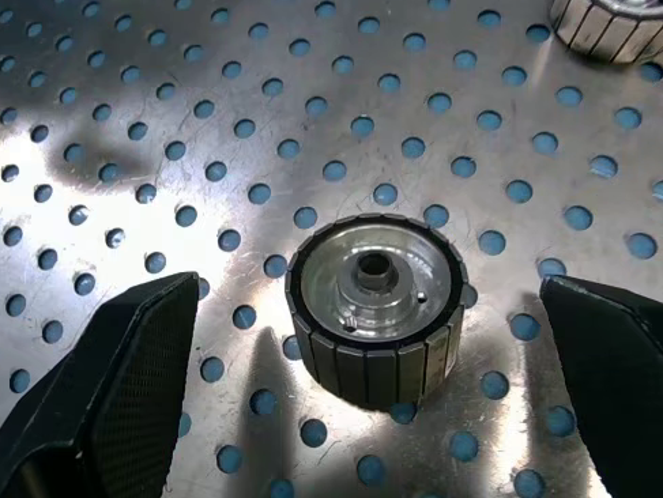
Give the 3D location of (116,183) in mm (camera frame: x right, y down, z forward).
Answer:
(-62, -19, 150)

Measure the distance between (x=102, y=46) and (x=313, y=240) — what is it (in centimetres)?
10.9

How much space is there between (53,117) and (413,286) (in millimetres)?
126

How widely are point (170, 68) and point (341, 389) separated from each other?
10.9 cm

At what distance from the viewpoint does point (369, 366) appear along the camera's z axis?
0.101 m

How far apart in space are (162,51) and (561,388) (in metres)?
0.145

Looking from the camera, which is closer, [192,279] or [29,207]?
[192,279]

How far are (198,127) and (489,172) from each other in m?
0.081

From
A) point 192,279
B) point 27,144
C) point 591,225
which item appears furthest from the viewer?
point 27,144

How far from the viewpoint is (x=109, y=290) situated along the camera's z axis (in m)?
0.141

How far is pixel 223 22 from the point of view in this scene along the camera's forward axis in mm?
164

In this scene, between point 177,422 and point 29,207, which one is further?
point 29,207

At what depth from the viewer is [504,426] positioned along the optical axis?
0.117 meters

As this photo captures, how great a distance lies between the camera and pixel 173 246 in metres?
0.142

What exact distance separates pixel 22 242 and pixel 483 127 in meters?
0.132

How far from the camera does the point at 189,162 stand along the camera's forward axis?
149mm

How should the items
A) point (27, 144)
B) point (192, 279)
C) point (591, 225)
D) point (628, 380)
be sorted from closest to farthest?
point (628, 380) → point (192, 279) → point (591, 225) → point (27, 144)

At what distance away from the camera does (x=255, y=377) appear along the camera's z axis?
12.7cm

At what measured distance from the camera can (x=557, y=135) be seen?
0.137 m

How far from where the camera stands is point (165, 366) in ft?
0.275

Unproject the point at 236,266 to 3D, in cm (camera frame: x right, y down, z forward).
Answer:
(-2.5, 0.4, 13.8)

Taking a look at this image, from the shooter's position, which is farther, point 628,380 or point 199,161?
point 199,161

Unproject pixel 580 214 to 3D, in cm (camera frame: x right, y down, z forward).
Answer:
(6.0, -0.8, 13.1)
